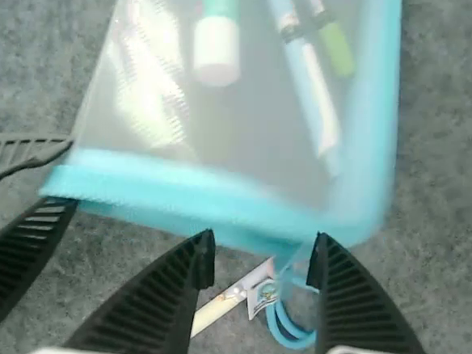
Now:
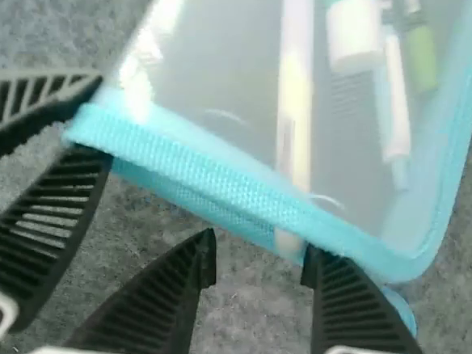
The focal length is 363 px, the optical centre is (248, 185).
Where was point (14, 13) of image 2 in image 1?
out of view
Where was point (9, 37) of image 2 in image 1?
out of view
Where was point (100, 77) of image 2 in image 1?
moved
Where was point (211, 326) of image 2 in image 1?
hidden
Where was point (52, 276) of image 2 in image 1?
on the gripper
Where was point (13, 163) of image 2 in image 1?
out of view
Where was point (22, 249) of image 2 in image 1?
on the gripper
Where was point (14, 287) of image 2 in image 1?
on the gripper
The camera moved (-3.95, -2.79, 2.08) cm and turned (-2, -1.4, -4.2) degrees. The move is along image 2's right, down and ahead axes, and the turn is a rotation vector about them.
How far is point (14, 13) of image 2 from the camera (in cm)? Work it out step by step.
In image 1: out of view, so can't triangulate
Estimated depth ≈ 18.4 cm
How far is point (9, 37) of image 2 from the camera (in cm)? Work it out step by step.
In image 1: out of view, so can't triangulate
Estimated depth ≈ 18.7 cm
